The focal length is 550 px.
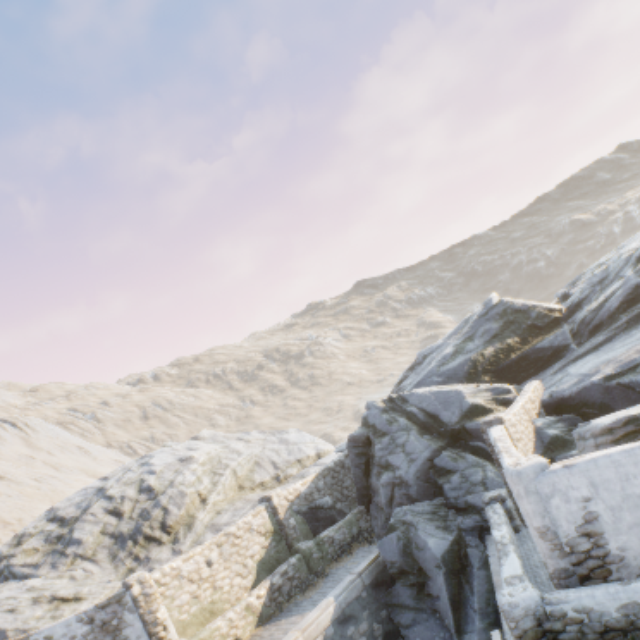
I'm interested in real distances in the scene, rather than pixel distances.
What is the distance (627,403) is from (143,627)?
15.6 meters

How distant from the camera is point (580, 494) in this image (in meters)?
9.12

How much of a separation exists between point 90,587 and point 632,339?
21.5m

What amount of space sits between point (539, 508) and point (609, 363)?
1027 centimetres

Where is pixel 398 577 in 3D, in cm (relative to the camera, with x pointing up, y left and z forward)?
(-838, -254, 1680)

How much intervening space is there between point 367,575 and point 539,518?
920 centimetres

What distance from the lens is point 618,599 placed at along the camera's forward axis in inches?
334

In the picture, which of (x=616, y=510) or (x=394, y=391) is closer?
(x=616, y=510)

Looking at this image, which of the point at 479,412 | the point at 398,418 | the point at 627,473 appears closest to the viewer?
the point at 627,473

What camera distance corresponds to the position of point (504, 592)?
31.0ft

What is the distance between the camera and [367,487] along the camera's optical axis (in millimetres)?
21768

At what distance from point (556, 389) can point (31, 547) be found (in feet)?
76.1

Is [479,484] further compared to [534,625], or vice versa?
[479,484]

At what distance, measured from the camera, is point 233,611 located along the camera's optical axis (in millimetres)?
15729

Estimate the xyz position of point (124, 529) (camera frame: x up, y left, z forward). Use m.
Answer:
(-9.17, 8.44, 22.80)

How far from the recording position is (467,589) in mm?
15140

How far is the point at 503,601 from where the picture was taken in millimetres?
9210

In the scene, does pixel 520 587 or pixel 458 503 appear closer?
pixel 520 587

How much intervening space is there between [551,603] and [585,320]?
16439mm

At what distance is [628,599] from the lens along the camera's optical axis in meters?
8.44

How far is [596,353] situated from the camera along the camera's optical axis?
812 inches

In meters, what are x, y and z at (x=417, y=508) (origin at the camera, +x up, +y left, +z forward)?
(-6.20, -3.16, 17.16)

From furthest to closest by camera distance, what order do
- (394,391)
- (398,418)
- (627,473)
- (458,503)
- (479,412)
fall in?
(394,391) > (398,418) > (479,412) > (458,503) > (627,473)
